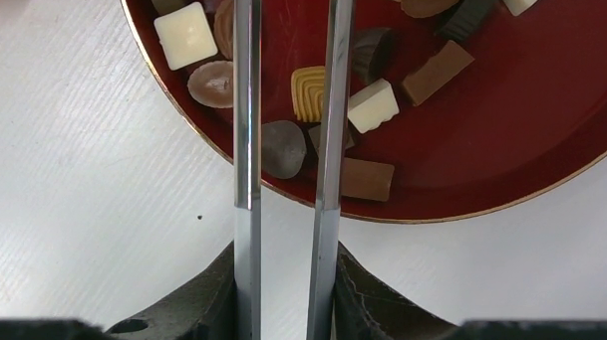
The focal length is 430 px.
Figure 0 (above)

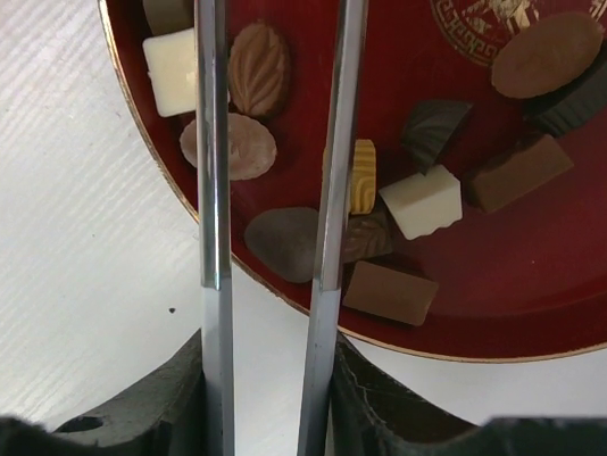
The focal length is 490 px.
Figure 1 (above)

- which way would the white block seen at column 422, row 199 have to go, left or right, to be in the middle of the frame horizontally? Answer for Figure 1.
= left
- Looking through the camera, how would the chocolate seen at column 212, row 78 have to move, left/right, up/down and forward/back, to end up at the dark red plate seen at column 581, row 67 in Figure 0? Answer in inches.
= 7.9 right, 0.3 up, 0.2 forward
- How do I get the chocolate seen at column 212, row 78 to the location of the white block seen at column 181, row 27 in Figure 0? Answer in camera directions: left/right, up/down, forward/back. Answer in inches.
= 0.6 left, 1.0 up, 0.2 back
